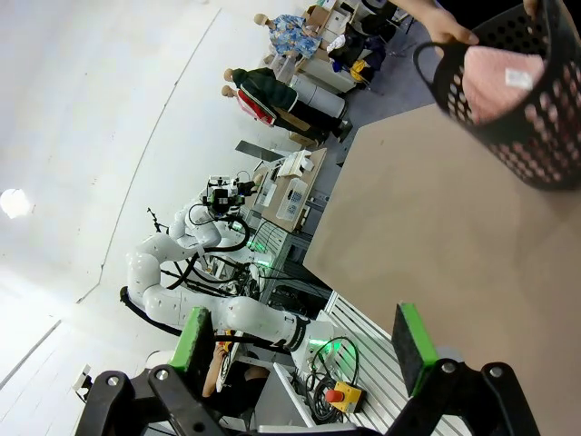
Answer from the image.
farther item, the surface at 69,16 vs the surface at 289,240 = the surface at 69,16
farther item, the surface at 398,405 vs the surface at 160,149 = the surface at 160,149
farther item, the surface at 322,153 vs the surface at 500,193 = the surface at 322,153
